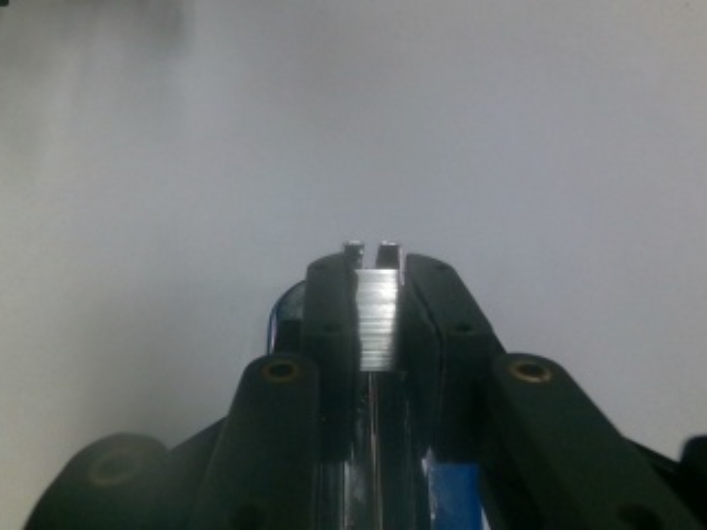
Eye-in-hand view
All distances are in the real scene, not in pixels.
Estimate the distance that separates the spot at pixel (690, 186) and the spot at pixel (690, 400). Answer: 8.6 cm
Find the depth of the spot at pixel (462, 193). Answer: 18.1 cm
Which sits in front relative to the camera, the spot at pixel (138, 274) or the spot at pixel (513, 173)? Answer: The spot at pixel (138, 274)
